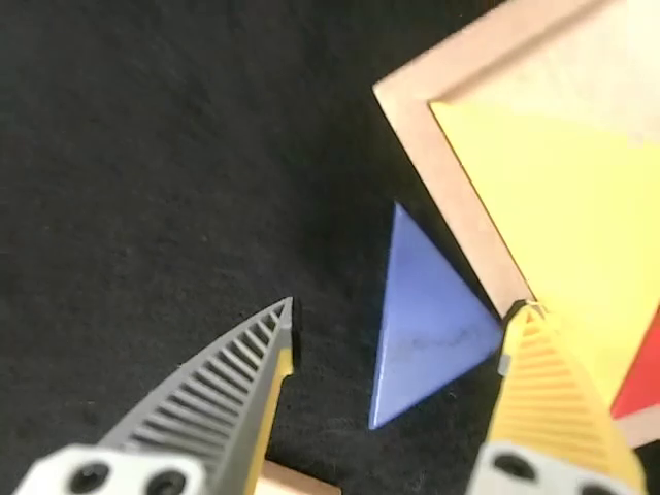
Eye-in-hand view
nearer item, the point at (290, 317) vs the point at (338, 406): the point at (290, 317)
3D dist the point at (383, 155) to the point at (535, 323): 6 centimetres
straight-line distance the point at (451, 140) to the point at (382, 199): 2 centimetres
